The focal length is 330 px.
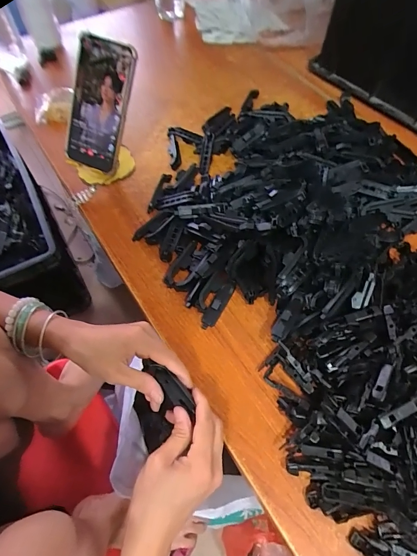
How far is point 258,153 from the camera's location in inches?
20.61

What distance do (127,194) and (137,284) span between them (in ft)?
0.539

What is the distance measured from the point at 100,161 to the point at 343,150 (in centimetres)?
35.9

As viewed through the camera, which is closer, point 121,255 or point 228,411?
point 228,411

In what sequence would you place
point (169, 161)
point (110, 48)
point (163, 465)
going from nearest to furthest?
point (163, 465), point (110, 48), point (169, 161)

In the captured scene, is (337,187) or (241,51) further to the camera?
(241,51)

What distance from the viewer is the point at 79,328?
349 mm

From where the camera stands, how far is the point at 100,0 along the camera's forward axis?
3.174 feet

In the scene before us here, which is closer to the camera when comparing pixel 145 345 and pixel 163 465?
pixel 163 465

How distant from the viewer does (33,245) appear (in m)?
0.881

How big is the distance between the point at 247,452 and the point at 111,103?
0.477m

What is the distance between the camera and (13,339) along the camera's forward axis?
363 mm

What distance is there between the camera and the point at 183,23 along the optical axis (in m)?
0.782

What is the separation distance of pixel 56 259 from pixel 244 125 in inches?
21.92

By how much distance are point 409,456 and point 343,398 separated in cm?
7.2

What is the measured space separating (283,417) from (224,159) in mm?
409

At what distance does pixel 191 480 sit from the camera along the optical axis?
10.71 inches

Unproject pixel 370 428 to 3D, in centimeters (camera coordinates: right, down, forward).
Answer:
(15.5, 14.3, 32.0)

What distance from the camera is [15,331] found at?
1.176 feet

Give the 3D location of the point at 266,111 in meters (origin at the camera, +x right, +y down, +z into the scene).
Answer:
(0.099, -0.282, 0.569)

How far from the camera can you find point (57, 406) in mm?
477

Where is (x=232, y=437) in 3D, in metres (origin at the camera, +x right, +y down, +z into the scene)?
(0.025, 0.171, 0.358)

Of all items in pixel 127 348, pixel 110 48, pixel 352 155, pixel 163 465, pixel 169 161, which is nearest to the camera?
pixel 163 465
